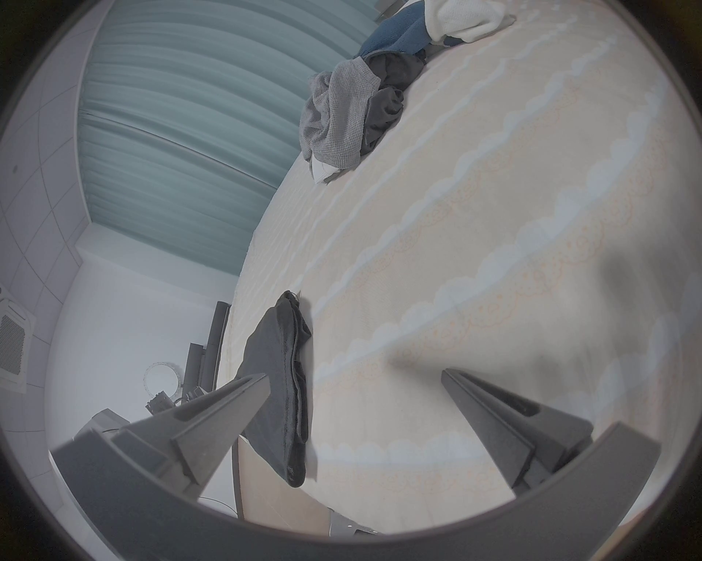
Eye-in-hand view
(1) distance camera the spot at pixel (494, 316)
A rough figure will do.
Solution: 8 cm, roughly.
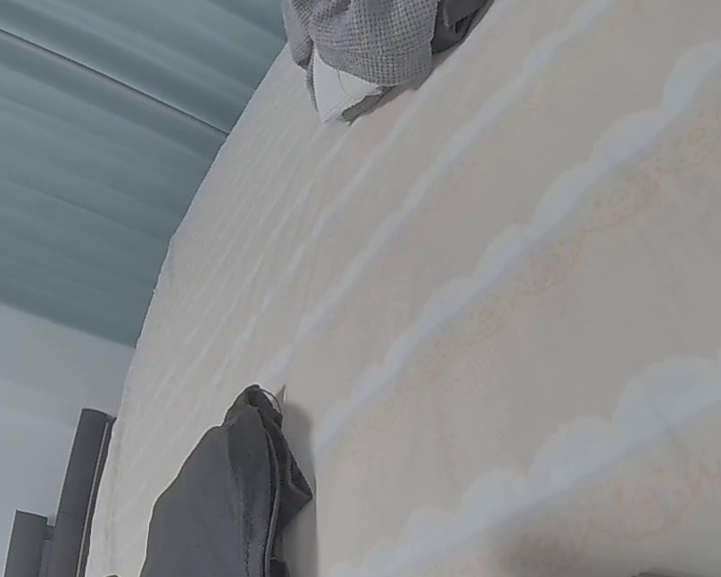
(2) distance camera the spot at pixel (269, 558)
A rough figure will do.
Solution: 18 cm, roughly.
